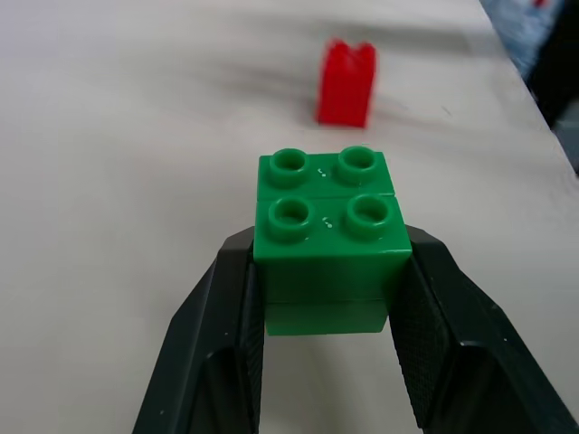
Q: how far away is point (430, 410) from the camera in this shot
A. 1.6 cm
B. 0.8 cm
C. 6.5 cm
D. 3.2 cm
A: C.
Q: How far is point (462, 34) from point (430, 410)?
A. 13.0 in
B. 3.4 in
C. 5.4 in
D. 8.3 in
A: A.
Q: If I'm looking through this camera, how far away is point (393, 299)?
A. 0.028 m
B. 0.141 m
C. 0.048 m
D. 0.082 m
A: D.
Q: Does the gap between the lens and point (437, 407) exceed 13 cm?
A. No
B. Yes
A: A.
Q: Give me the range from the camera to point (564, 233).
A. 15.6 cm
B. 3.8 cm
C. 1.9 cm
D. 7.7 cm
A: A.
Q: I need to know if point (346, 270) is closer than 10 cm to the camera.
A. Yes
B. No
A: A.
